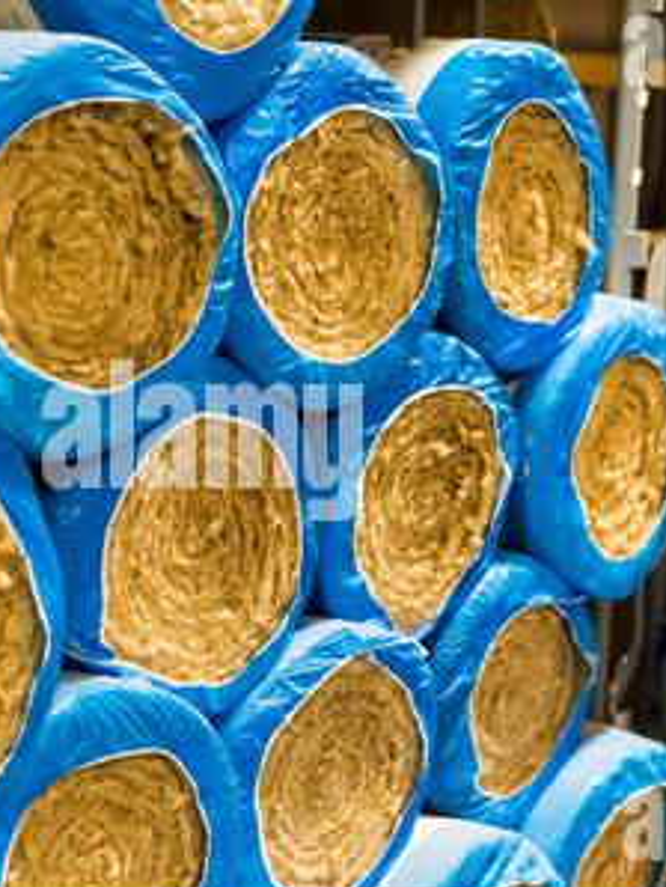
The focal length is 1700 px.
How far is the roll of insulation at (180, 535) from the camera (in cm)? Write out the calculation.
Endpoints: (216, 356), (213, 716)
Real size ≈ 38.4 cm
Size in the image = √((216 − 213)² + (716 − 356)²) = 360 px
Distance = focal length × real size ÷ size in the image = 1700 × 38.4 ÷ 360 = 181.3 cm
